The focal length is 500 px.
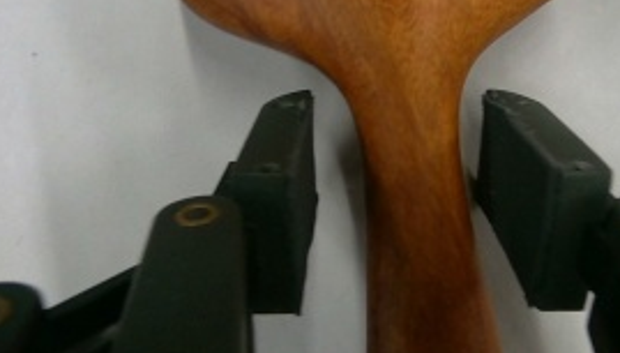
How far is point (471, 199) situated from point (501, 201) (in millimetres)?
12

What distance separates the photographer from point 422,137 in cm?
8.5

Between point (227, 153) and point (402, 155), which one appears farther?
point (227, 153)

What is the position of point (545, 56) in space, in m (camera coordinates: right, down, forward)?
(0.053, -0.027, 0.106)

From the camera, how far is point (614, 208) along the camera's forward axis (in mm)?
67

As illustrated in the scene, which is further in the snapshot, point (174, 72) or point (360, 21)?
point (174, 72)

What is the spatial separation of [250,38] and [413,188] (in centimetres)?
4.0

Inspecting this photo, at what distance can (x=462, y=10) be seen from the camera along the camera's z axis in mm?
83

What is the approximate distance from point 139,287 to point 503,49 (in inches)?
3.50

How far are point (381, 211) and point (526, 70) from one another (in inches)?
1.99

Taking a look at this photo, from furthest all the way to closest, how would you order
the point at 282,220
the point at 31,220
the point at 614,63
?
the point at 31,220 > the point at 614,63 > the point at 282,220

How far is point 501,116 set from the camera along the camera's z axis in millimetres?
84

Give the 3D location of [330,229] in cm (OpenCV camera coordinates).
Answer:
(0.5, 1.2, 11.4)

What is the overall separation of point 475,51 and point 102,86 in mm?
88

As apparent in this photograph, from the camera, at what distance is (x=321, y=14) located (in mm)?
85

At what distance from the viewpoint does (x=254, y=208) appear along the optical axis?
74mm

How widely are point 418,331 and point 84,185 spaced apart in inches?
3.35

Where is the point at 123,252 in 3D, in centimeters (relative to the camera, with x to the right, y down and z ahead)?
(-4.2, 1.7, 12.2)

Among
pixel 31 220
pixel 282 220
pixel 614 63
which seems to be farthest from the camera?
pixel 31 220

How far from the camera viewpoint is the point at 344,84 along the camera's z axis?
8.8 cm

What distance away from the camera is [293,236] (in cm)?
7.5

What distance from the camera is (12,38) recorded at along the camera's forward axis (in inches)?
5.09

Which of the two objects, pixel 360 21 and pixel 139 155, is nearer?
pixel 360 21
